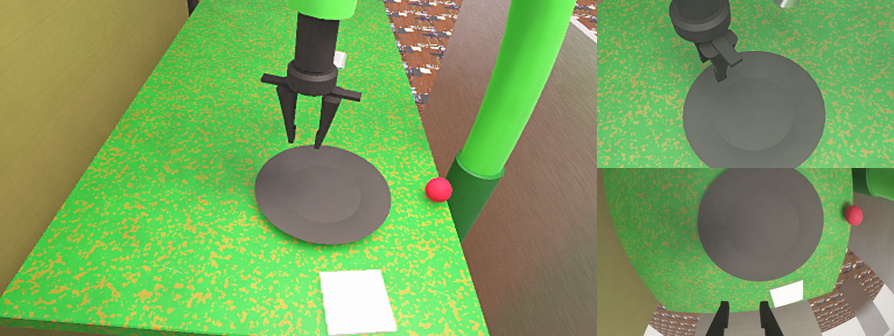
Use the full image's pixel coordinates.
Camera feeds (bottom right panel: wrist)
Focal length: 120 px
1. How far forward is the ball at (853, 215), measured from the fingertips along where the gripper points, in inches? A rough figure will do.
Roughly 4 in.
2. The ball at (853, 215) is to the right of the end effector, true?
yep
